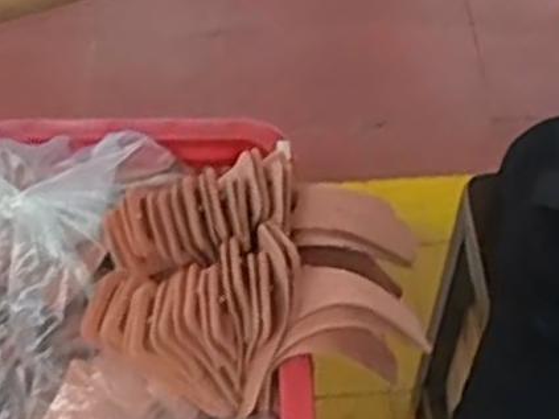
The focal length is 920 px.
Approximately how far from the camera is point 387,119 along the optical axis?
135.2 centimetres

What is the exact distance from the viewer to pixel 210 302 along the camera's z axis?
521 mm

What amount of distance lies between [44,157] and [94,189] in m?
0.048

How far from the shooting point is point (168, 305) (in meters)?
0.528

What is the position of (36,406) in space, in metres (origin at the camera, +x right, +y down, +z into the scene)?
(-0.140, 0.113, 0.544)

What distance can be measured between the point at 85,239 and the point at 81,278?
0.025 metres

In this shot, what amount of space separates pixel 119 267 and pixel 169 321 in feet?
0.181

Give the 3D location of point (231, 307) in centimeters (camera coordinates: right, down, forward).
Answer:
(-2.7, 5.5, 52.3)

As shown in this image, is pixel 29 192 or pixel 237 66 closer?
pixel 29 192

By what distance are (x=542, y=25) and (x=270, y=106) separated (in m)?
0.458

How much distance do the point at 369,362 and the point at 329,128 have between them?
30.62 inches

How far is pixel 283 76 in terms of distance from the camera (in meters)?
1.328

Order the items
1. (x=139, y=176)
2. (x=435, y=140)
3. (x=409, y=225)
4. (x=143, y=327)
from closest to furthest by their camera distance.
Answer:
(x=143, y=327) < (x=139, y=176) < (x=409, y=225) < (x=435, y=140)

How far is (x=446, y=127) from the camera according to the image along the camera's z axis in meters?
1.368

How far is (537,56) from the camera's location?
1.401 metres

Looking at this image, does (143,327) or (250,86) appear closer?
(143,327)

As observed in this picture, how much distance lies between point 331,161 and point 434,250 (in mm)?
203

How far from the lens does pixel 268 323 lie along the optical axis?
53.1 cm

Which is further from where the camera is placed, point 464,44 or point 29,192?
point 464,44

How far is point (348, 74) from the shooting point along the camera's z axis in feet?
4.468

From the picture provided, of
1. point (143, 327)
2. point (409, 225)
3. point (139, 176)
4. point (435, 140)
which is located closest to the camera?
point (143, 327)

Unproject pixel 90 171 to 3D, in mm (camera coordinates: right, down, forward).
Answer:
(-121, -25, 593)

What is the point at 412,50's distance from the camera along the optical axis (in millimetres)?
1409
